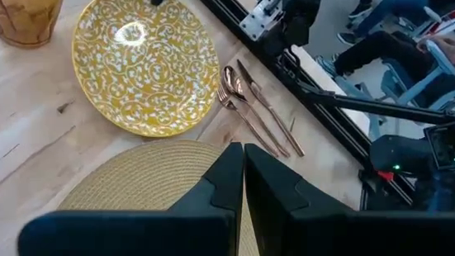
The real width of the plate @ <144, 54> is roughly 22.2 centimeters.
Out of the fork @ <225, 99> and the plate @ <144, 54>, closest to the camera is the plate.
